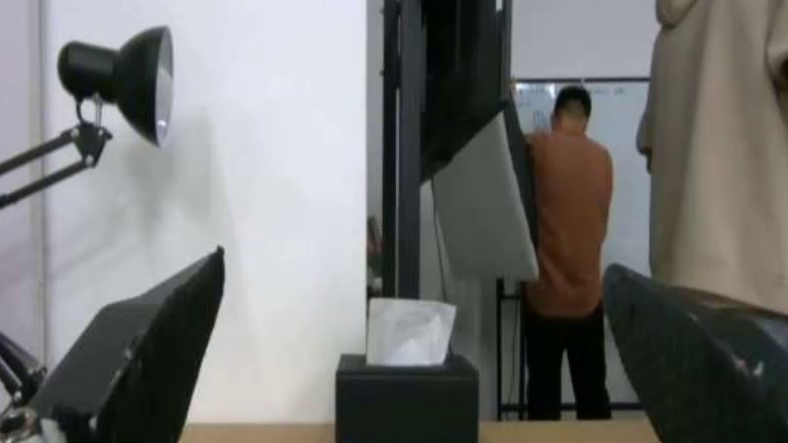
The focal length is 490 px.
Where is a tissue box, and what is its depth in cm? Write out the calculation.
Location: (413, 409)
Opposite edges: (335, 406), (478, 406)
Span in pixels = 478 - 335 = 143 px
Physical span ≈ 19.7 cm
Distance from the camera = focal length · physical span / span in pixels = 490 · 19.7 / 143 = 67.5 cm
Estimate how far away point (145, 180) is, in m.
0.83
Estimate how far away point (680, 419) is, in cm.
10.7
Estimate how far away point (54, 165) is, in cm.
82.0
